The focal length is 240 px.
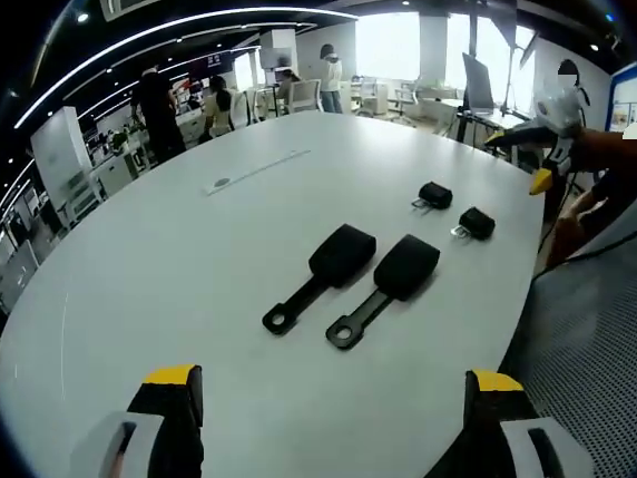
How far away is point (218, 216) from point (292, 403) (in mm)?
328

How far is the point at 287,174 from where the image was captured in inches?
19.14

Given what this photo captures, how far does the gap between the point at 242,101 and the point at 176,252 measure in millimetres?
2146

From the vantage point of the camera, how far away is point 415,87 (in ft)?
11.051

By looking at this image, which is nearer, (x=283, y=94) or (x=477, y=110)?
(x=477, y=110)

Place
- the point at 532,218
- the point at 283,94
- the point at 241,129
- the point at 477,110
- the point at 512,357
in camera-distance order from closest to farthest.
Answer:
the point at 512,357 → the point at 532,218 → the point at 477,110 → the point at 241,129 → the point at 283,94

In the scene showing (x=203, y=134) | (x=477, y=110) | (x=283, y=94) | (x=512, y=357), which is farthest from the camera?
(x=283, y=94)

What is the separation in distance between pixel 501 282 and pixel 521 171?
529 millimetres

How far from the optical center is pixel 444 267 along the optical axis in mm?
263

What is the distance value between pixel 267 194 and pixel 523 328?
0.454m

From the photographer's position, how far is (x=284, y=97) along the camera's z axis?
258.4 cm

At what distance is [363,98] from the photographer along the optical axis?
3728mm

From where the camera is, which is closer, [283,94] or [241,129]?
[241,129]

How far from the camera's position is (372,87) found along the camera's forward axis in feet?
11.687

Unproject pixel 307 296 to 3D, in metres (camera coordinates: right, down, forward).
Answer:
(-0.012, 0.063, 0.251)

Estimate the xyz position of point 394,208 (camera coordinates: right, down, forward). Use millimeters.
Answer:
(121, -49, 362)

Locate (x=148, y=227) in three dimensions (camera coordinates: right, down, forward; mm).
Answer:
(-357, -31, 404)

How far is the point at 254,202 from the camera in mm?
414

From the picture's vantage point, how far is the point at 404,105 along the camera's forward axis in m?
3.672

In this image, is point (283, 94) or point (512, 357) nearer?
point (512, 357)

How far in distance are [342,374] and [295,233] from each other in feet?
0.674

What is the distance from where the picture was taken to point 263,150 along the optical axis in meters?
0.627
